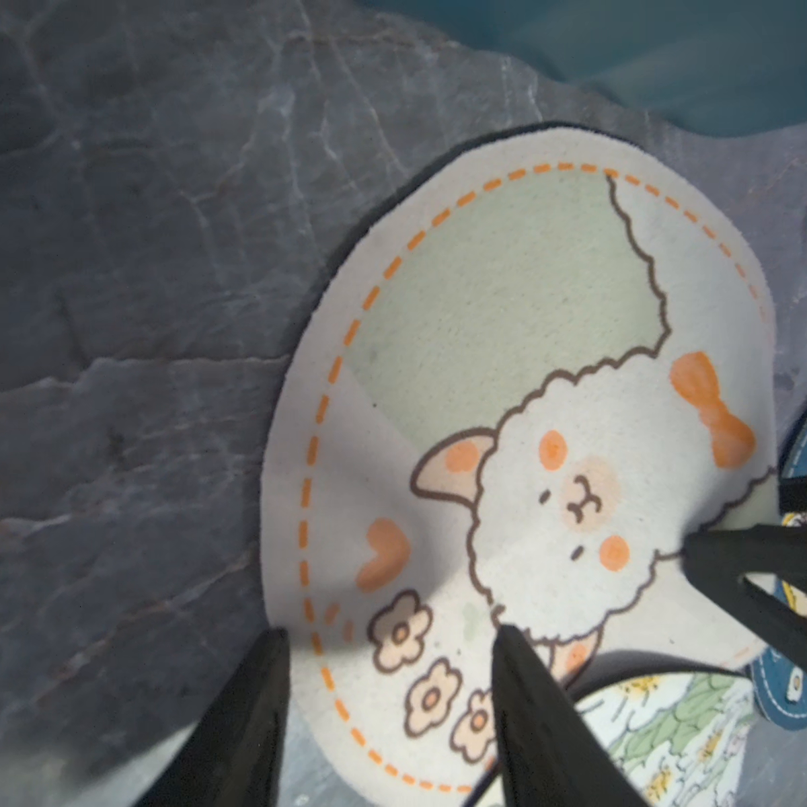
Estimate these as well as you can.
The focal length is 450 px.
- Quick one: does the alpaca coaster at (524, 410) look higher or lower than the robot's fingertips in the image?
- The alpaca coaster at (524, 410) is higher in the image.
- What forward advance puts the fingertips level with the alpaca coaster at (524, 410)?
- Estimated 3.9 cm.
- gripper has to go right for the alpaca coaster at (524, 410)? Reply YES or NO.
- YES
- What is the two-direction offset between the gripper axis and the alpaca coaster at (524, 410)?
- The gripper should go 3.8 cm right and 3.3 cm up.
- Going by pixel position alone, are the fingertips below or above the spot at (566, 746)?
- In the shot, the fingertips are above the spot at (566, 746).
